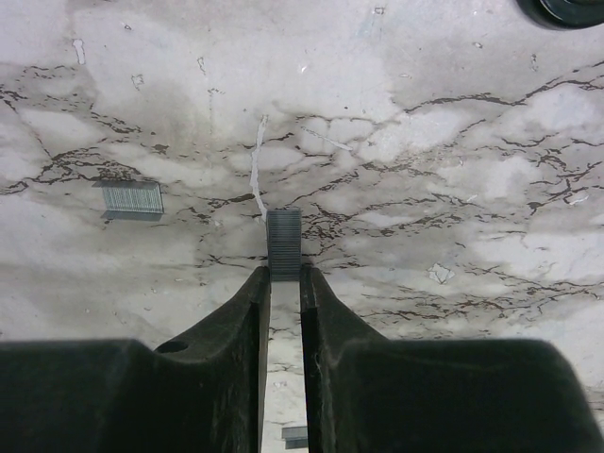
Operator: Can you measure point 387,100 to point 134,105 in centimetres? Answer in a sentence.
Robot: It's about 7.9 cm.
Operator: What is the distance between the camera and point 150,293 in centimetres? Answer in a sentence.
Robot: Point 150,293 sits about 15.8 cm away.
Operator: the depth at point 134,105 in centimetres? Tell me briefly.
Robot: Maybe 11.6 cm.
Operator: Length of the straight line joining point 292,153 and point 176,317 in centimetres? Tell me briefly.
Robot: About 9.4 cm apart.
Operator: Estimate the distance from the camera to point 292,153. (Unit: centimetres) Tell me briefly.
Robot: Roughly 12.4 cm.
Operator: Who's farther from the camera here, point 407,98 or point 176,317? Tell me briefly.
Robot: Point 176,317, I'd say.
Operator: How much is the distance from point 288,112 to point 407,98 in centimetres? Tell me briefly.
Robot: About 3.7 cm apart.
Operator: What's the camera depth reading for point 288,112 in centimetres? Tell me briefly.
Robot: 11.7 cm or so.
